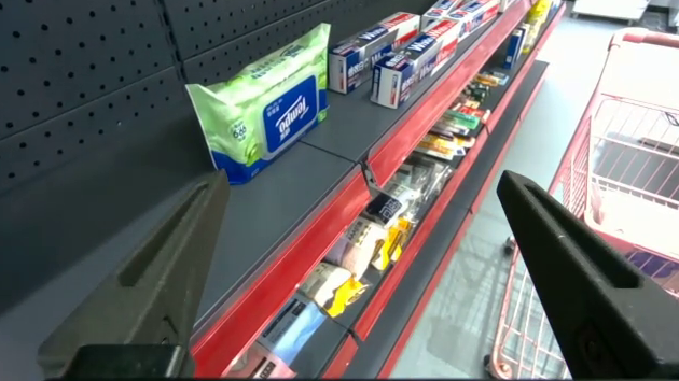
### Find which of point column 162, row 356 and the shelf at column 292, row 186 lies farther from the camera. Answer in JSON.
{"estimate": "shelf at column 292, row 186"}

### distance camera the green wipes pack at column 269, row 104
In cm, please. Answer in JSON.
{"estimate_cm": 36.4}

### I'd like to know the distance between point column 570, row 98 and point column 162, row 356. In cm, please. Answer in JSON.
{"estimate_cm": 274.4}

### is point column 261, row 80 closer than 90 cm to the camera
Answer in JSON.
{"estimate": true}

